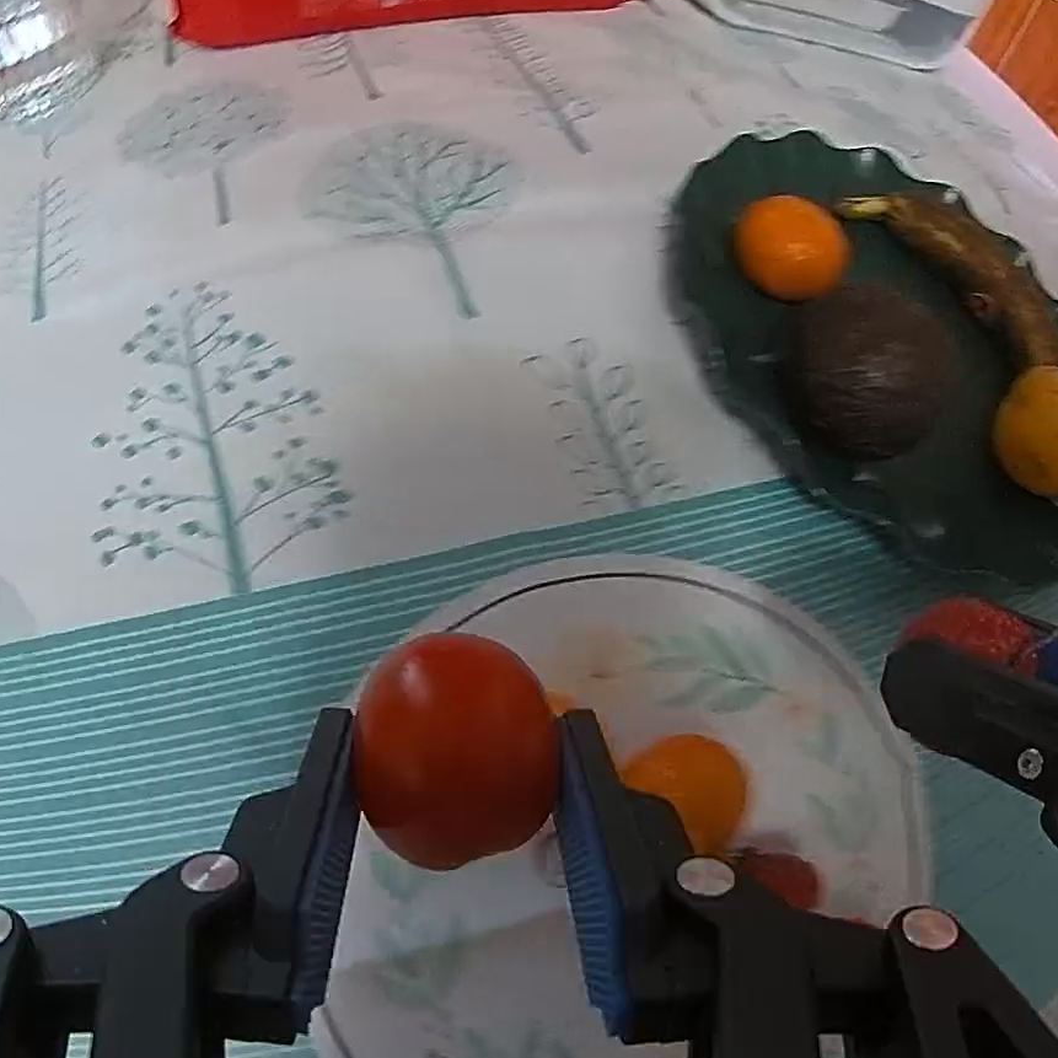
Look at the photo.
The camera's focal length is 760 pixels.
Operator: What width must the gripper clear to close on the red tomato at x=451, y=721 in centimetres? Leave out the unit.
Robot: 3.1
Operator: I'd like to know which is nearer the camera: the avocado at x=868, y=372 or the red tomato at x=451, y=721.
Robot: red tomato
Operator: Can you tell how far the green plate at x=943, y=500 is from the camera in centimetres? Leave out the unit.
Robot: 24.7
